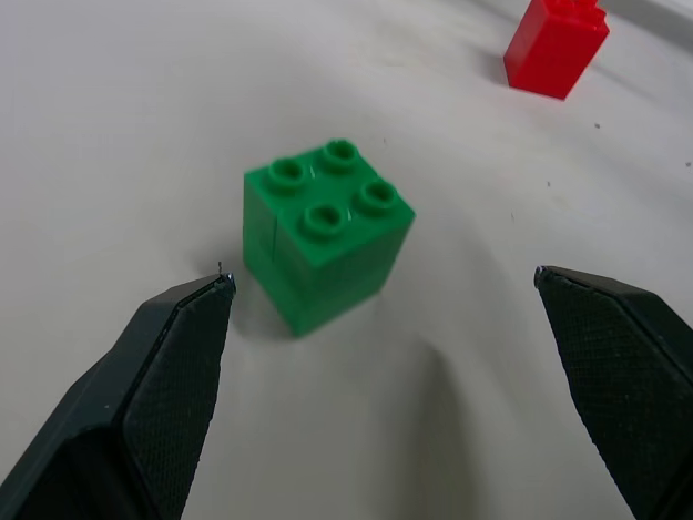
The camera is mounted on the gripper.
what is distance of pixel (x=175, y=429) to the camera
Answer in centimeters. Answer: 6.7 cm.
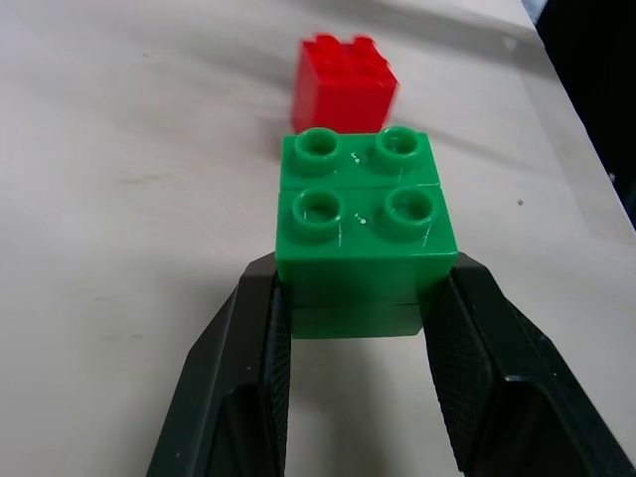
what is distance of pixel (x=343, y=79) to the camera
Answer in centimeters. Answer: 13.6 cm.
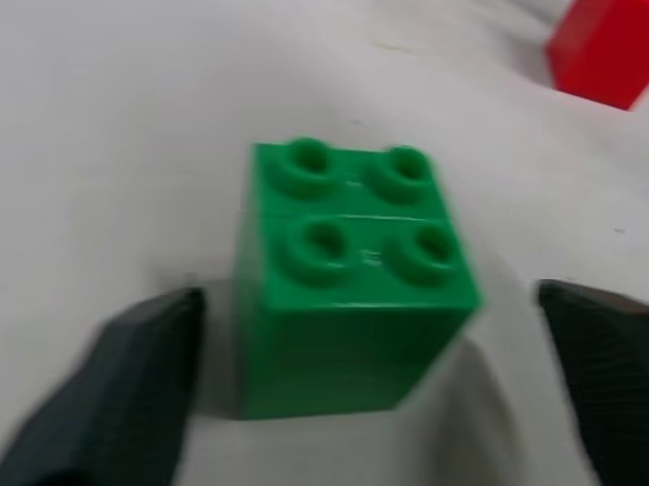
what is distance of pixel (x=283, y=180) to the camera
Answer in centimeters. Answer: 8.3 cm.
